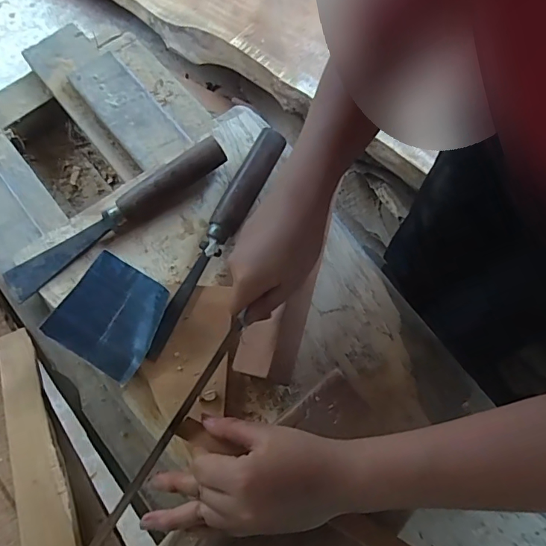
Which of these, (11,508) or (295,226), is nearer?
(295,226)

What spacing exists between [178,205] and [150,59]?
0.312 metres

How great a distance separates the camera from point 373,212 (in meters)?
1.125

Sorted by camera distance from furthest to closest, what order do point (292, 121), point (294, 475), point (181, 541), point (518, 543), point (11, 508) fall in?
point (292, 121) → point (11, 508) → point (518, 543) → point (181, 541) → point (294, 475)

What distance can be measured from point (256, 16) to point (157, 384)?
1038mm

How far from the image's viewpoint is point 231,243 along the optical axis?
46.7 centimetres

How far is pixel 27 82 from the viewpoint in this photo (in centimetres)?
58.6

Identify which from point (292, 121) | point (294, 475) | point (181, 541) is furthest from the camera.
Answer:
point (292, 121)

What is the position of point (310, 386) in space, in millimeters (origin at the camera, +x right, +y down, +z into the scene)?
(36, 108, 427)

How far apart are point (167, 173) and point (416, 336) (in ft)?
0.991

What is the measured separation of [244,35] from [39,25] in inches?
32.71

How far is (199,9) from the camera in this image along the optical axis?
3.821ft

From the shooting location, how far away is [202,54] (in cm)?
116.0

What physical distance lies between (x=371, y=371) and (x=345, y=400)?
0.072 m

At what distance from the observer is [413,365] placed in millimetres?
438

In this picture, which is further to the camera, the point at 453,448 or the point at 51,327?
the point at 51,327

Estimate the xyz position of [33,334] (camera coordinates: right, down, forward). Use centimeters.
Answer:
(-25.0, 6.4, 46.5)

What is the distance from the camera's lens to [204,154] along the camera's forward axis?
0.460m

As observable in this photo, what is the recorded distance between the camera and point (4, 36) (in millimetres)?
1472

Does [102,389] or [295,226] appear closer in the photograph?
[295,226]

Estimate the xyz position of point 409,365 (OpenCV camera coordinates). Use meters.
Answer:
(0.134, 0.091, 0.437)

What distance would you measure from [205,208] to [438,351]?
0.285m

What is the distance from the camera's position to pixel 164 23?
1.170m
